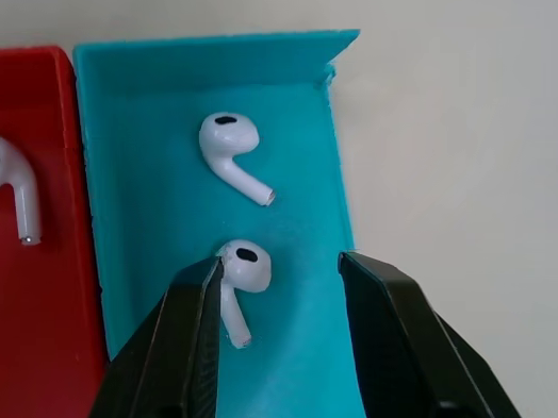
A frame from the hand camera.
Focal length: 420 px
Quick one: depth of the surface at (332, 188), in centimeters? 15.4cm
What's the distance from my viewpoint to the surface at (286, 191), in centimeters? 14.9cm
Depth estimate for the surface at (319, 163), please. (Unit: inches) 6.0in
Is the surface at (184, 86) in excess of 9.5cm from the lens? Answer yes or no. Yes
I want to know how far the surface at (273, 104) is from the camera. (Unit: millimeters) 150mm
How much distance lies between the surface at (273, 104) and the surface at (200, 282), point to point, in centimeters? 8.9cm
